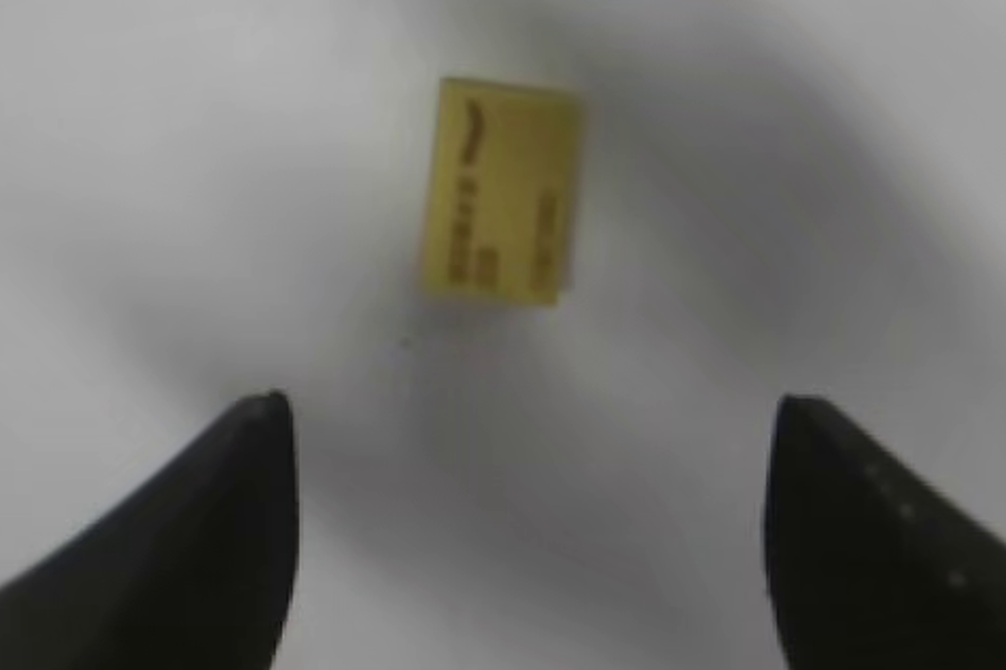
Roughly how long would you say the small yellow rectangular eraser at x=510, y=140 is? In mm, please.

32 mm

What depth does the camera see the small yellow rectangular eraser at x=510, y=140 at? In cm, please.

15.2 cm

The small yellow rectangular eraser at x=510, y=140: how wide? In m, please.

0.021 m

